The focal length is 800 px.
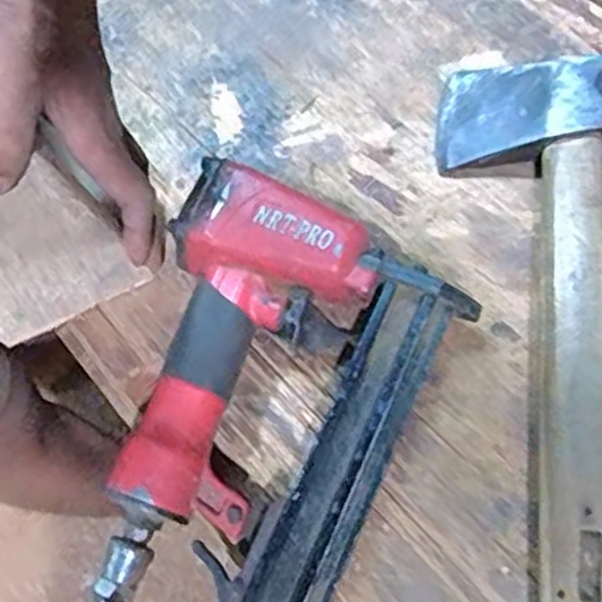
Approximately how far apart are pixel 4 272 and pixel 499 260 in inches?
11.09

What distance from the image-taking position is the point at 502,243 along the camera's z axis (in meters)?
0.476

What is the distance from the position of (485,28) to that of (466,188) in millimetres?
121

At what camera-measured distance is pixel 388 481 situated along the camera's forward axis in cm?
43.3

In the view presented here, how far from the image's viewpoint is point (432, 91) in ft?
1.713

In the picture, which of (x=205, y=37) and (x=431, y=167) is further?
(x=205, y=37)

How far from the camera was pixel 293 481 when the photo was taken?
17.23 inches

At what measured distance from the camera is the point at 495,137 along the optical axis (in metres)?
0.488

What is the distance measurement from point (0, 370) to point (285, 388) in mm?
283

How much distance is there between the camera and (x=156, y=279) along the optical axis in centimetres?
50.0

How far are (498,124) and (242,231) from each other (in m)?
0.173

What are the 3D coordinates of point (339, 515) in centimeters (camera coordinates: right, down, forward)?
(2.0, 10.8, 40.1)

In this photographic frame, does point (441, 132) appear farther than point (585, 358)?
Yes

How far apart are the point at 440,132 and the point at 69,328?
267 mm

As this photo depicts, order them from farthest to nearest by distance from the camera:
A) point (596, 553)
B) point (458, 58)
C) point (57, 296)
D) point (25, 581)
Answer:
point (25, 581) → point (458, 58) → point (57, 296) → point (596, 553)

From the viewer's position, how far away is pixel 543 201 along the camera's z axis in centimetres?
46.5

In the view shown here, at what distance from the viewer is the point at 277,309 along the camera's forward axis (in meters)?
0.446

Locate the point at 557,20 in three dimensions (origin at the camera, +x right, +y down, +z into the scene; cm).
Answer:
(17.2, -18.8, 54.3)

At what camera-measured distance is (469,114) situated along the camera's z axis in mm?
505

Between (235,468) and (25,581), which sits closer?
(235,468)

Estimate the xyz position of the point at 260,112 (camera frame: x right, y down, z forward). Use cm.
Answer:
(-2.7, -12.6, 53.9)

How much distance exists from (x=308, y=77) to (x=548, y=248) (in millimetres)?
205

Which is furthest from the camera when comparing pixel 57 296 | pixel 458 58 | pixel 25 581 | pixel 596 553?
pixel 25 581
